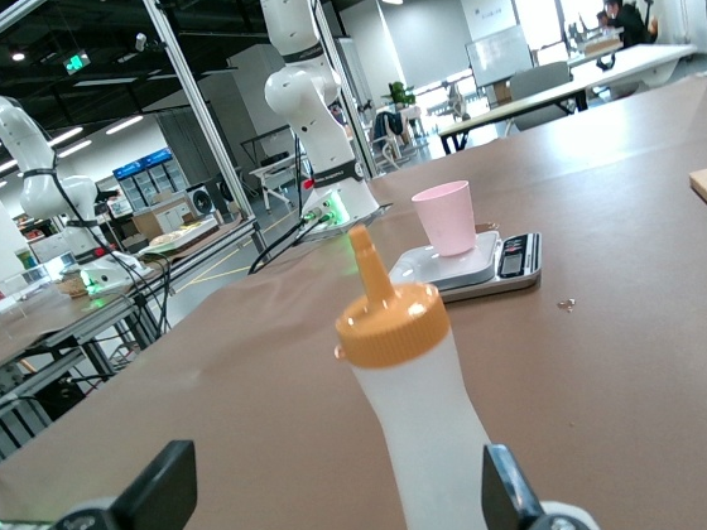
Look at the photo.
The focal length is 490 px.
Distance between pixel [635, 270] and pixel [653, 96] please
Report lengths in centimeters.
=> Approx. 120.2cm
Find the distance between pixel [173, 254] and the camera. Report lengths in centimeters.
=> Approx. 192.1cm
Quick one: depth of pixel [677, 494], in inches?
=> Approx. 10.1in
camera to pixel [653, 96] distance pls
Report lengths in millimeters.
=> Approx. 1414mm
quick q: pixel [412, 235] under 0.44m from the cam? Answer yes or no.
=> No
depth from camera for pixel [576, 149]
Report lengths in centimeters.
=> Approx. 112.6cm
